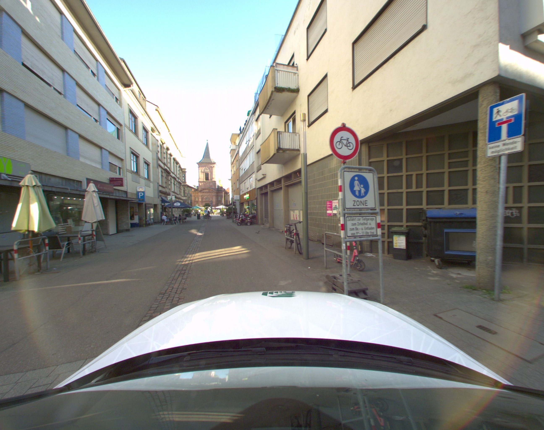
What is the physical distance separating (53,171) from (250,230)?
10.9m

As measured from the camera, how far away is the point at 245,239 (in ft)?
35.9

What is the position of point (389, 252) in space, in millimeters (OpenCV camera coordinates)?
(3619, 1222, 6508)

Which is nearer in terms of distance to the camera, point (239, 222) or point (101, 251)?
point (101, 251)

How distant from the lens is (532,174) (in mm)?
4999

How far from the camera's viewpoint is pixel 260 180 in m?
19.2

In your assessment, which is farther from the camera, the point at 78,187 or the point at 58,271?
the point at 78,187

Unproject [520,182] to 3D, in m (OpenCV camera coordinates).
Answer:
(6.12, -0.76, 5.09)

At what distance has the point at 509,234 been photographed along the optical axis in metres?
5.21

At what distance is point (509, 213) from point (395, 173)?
2.80 m

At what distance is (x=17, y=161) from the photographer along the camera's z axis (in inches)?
258

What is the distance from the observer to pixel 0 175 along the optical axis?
689cm

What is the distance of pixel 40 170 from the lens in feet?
27.5

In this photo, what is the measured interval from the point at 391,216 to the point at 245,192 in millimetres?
22971

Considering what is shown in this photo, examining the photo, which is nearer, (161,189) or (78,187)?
(78,187)

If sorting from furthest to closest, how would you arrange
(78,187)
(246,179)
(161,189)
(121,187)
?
(161,189)
(246,179)
(121,187)
(78,187)

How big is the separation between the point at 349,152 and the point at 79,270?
7511 mm

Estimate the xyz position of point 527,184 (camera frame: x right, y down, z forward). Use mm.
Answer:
(6189, -711, 5010)

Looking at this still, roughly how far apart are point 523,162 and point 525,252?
2.20 m

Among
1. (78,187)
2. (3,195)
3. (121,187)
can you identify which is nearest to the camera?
(3,195)

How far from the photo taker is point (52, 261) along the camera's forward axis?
6.65 meters

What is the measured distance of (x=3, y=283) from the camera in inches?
182

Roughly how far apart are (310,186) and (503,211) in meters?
6.37
